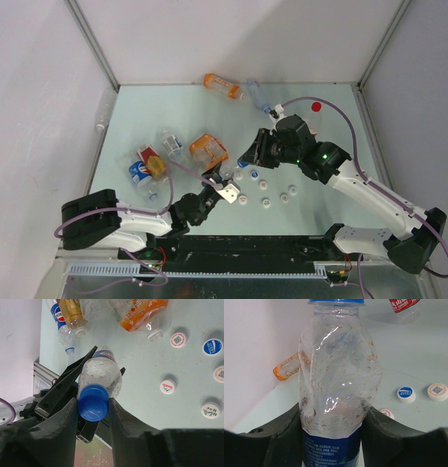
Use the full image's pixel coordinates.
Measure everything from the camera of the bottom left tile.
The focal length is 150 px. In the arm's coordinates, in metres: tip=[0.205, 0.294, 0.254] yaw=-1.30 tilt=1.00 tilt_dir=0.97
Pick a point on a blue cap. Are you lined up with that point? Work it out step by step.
Blue cap: at (93, 402)
Where the gripper would land, going straight down: (93, 401)
Error right in the picture ≈ 0.009 m
Error up in the picture ≈ 0.003 m
Picture right, in the arm's axes = (cos(yaw), sin(yaw)) = (cos(-1.30), sin(-1.30)) = (0.267, -0.964)
Picture up, in the arm's axes = (-sin(yaw), cos(yaw)) = (0.964, 0.267)
Move = error right · picture right + error up · picture up = 0.009 · (0.267, -0.964) + 0.003 · (0.964, 0.267) = (0.005, -0.008) m
New position = tip + move = (0.205, 0.294) + (0.005, -0.008) = (0.210, 0.286) m
Length of the move = √(0.005² + (-0.008)²) = 0.009 m
Lined up (within 0.02 m)? 0.009 < 0.02, so yes
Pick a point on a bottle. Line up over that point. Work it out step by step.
Bottle: at (100, 371)
Where the gripper would land, going straight down: (93, 401)
Error right in the picture ≈ -0.013 m (as if seen from straight overhead; perspective puts the point's pixel right of the landing spot)
Error up in the picture ≈ 0.028 m
Picture right, in the arm's axes = (cos(yaw), sin(yaw)) = (cos(-1.30), sin(-1.30)) = (0.267, -0.964)
Picture up, in the arm's axes = (-sin(yaw), cos(yaw)) = (0.964, 0.267)
Move = error right · picture right + error up · picture up = -0.013 · (0.267, -0.964) + 0.028 · (0.964, 0.267) = (0.024, 0.020) m
New position = tip + move = (0.205, 0.294) + (0.024, 0.020) = (0.229, 0.314) m
Length of the move = √(0.024² + 0.020²) = 0.031 m
Lined up before the move (within 0.02 m)? 0.031 ≥ 0.02, so no
